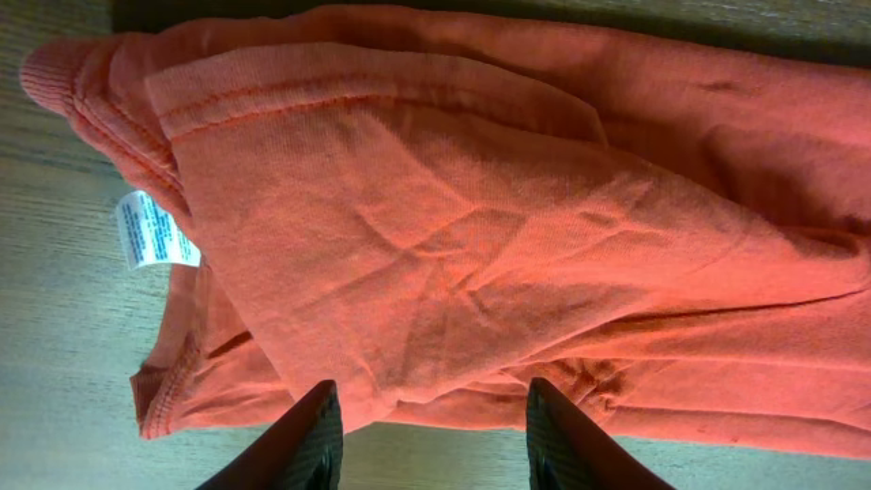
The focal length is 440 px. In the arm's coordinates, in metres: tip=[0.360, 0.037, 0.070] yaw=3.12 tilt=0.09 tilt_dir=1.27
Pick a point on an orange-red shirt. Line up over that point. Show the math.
Orange-red shirt: pixel (517, 232)
Going straight down, the gripper lands at: (438, 280)
Error right in the picture ≈ 0.021 m
Error up in the picture ≈ 0.019 m
Picture right, in the arm's axes = (cos(yaw), sin(yaw)) = (cos(3.12), sin(3.12)) = (-1.000, 0.022)
Picture up, in the arm's axes = (-sin(yaw), cos(yaw)) = (-0.022, -1.000)
Move = error right × picture right + error up × picture up = 0.021 × (-1.000, 0.022) + 0.019 × (-0.022, -1.000) = (-0.021, -0.019) m
New position = tip + move = (0.360, 0.037) + (-0.021, -0.019) = (0.339, 0.018) m
Length of the move = √((-0.021)² + (-0.019)²) = 0.028 m
Lined up before the move (within 0.02 m)? 0.028 ≥ 0.02, so no
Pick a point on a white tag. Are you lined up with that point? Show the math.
White tag: pixel (154, 232)
Going straight down, the gripper lands at: (438, 280)
Error right in the picture ≈ -0.099 m
Error up in the picture ≈ 0.002 m
Picture right, in the arm's axes = (cos(yaw), sin(yaw)) = (cos(3.12), sin(3.12)) = (-1.000, 0.022)
Picture up, in the arm's axes = (-sin(yaw), cos(yaw)) = (-0.022, -1.000)
Move = error right × picture right + error up × picture up = -0.099 × (-1.000, 0.022) + 0.002 × (-0.022, -1.000) = (0.099, -0.004) m
New position = tip + move = (0.360, 0.037) + (0.099, -0.004) = (0.459, 0.033) m
Length of the move = √(0.099² + (-0.004)²) = 0.099 m
Lined up (within 0.02 m)? 0.099 ≥ 0.02, so no
